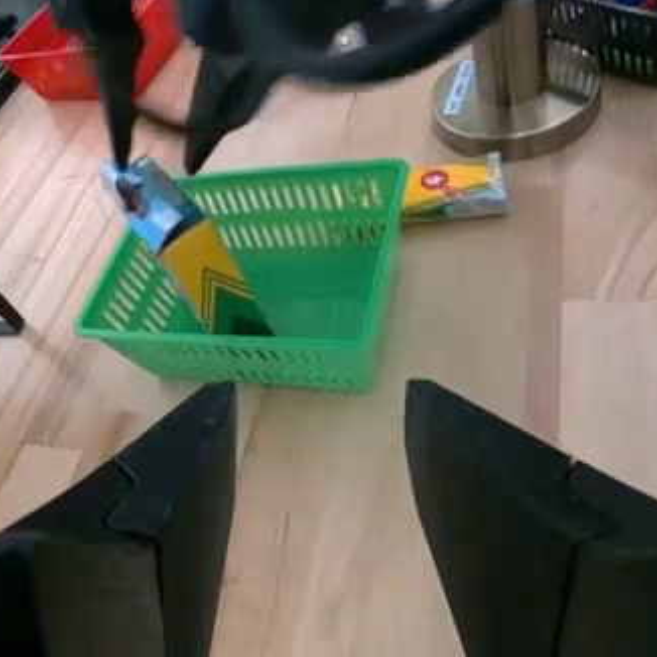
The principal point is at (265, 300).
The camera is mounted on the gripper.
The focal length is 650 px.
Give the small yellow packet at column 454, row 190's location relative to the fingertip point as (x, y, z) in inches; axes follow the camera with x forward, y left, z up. (9.6, -3.6, 3.1)
